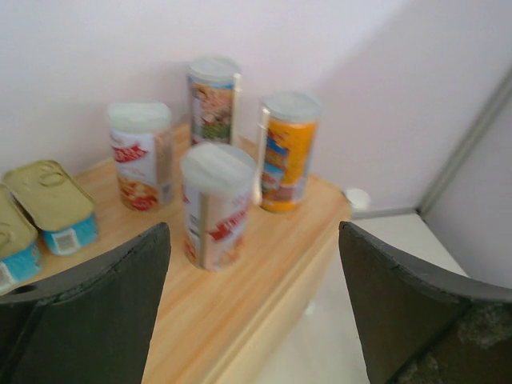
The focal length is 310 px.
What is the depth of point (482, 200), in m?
0.778
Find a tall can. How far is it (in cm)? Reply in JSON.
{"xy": [214, 75], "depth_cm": 36.5}
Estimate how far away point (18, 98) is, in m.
0.474
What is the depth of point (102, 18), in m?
0.431
